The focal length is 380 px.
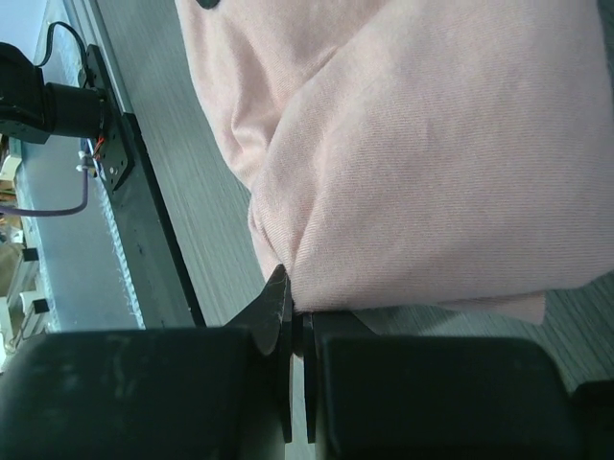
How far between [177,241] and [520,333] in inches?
13.12

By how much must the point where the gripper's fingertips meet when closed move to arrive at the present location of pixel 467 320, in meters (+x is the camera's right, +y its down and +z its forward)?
(0.088, 0.031, 0.051)

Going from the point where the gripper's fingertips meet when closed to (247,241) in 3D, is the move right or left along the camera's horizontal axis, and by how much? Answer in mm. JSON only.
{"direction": "left", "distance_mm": 50}

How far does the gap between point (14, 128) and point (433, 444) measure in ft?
1.688

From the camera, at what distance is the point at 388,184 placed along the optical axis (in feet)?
0.332

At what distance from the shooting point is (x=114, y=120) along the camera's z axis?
0.462m

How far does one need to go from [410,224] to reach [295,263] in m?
0.033

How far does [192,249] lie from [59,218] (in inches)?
17.05

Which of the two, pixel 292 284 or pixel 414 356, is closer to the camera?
pixel 414 356

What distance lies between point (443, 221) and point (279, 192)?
0.161 ft

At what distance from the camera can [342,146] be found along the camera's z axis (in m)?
0.109

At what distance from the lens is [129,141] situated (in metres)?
0.455

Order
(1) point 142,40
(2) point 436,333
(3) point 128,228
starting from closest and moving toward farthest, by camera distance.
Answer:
(2) point 436,333 → (1) point 142,40 → (3) point 128,228

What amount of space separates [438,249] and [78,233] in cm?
64.3

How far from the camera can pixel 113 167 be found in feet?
1.536

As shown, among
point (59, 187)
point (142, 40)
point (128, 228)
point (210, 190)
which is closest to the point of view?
point (210, 190)

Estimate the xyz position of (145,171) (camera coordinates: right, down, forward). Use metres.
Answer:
(-0.191, -0.069, 0.437)

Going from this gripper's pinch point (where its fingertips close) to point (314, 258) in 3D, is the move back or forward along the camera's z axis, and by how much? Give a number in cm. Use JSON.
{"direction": "back", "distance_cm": 4.7}

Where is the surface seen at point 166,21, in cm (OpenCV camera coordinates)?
(-14.7, -21.5, 38.4)

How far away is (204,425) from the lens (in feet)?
0.121

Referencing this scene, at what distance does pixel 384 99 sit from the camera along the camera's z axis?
0.351ft

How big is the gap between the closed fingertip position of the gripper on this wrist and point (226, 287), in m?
0.212

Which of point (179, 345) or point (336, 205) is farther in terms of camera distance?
point (336, 205)

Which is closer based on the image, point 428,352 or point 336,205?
point 428,352

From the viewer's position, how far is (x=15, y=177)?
0.852 m

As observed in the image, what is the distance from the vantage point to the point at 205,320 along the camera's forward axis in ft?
1.224

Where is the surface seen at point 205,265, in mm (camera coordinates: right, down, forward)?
(-100, 35, 366)
